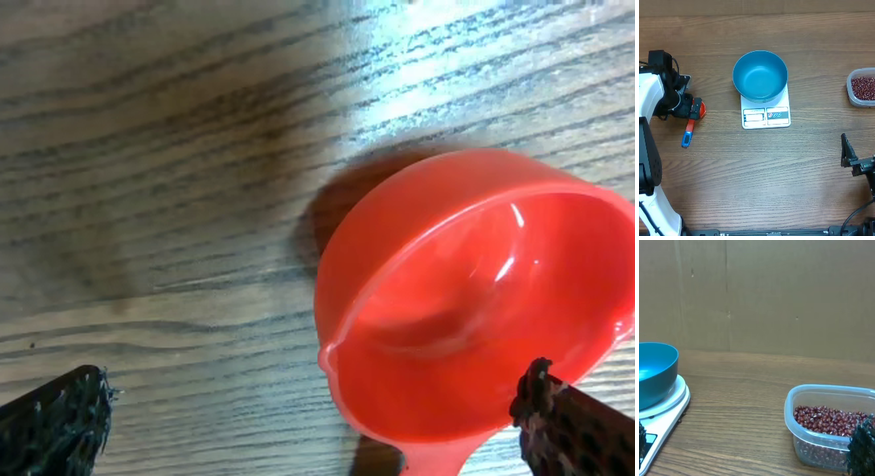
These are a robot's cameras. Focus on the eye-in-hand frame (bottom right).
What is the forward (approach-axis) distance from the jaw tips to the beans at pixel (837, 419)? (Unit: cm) Roughly 17.5 cm.
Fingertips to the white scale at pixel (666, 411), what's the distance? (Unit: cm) The white scale at pixel (666, 411) is 30.5 cm away.
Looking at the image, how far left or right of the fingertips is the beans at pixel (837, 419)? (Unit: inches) It's 5.1 in to the right.
